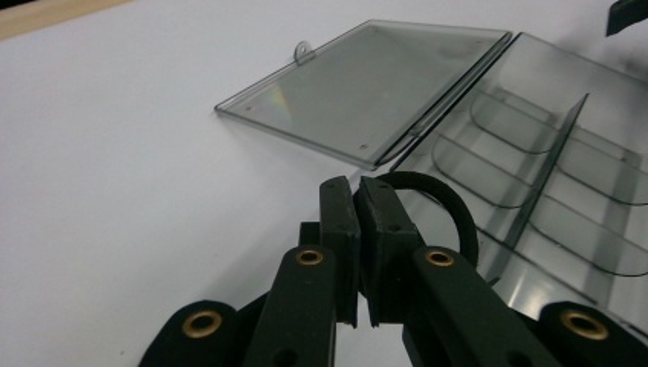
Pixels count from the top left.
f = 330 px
In the real scene, point (315,344) and point (402,182) are separated by 3 inches, point to point.
The nearer to the camera, of point (402,182) and point (578,256), is point (402,182).
From the lens, point (243,141) is about 8 inches away.
The Euclidean distance from point (515,272) to point (243,141) measures 7 inches.
The actual distance between point (132,312) and point (268,172) is close to 4 inches.
For point (515,272) versus point (132,312), closer to the camera is point (132,312).
Of point (315,344) and point (268,172), the more remote from the camera is point (268,172).
